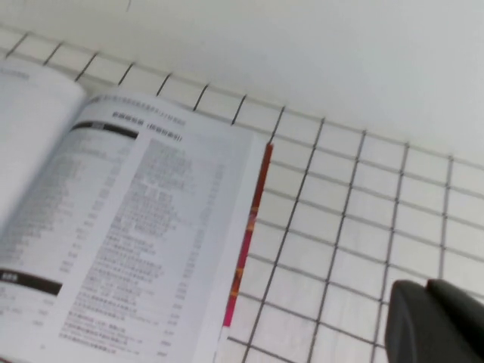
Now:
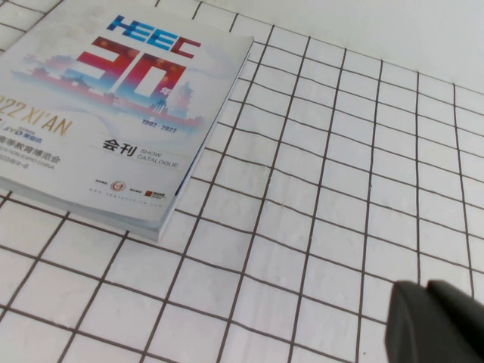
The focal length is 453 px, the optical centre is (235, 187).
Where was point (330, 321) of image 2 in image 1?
out of view
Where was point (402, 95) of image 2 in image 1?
[475, 206]
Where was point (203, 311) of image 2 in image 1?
out of view
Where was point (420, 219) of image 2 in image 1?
out of view
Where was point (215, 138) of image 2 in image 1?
[251, 282]
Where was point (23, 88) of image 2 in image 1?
[54, 236]
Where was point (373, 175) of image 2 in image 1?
hidden
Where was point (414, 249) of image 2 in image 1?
out of view
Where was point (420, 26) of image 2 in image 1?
out of view
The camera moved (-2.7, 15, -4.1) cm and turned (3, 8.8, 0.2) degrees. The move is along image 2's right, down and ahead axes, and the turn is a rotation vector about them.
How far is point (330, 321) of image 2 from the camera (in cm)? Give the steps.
Match in image 1: out of view, so can't triangulate
Depth by eye ≈ 34.0 cm
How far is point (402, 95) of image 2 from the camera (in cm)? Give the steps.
Match in image 1: (475, 206)
Lens distortion: small
Without the rotation = (475, 206) rotated by (-3, -8.8, -0.2) degrees = (393, 227)
Shift in y = 227 − 95 = 132 px
Pixels from centre = 227 − 187 = 40 px
Depth = (focal length × move down − pixels from centre × move ahead) / shift = (453 × 15 − 40 × (-4.1)) / 132 = (6795 − (-164)) / 132 = 6959 / 132 = 52.7 cm
